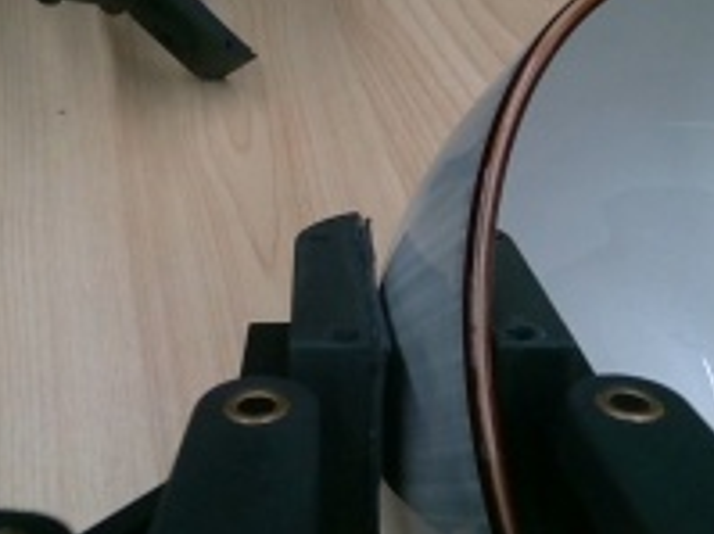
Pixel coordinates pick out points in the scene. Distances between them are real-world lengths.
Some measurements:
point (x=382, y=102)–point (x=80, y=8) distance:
12.8 centimetres
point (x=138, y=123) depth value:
27.1 centimetres
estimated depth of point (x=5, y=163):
26.0 centimetres
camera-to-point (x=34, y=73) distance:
28.2 centimetres
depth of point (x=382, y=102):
27.9 centimetres
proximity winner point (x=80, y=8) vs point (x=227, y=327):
Point (x=227, y=327)
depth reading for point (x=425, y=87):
28.3 centimetres
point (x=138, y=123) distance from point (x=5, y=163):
4.6 centimetres
